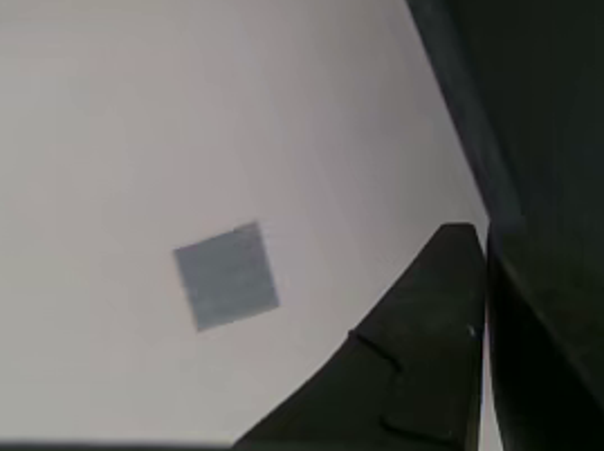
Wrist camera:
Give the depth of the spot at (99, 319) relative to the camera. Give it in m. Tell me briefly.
Close to 0.227 meters.
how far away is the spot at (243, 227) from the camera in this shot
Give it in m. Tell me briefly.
Roughly 0.227 meters from the viewpoint.
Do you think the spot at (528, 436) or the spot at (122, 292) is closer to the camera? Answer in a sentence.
It looks like the spot at (528, 436) is nearer.
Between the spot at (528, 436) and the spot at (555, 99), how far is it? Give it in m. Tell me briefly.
Roughly 0.165 meters in a straight line.
